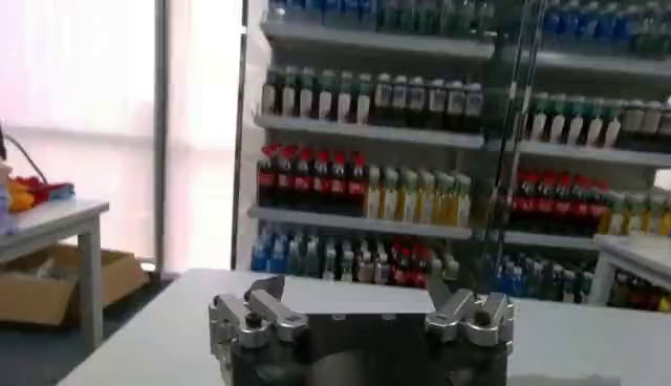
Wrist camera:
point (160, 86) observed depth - 1.85 meters
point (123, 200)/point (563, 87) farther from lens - point (123, 200)
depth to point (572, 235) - 1.37 meters
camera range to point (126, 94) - 1.89 meters
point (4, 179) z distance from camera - 0.85 meters
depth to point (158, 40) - 1.81 meters
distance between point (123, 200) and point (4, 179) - 1.21 meters
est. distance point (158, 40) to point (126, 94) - 0.35 meters
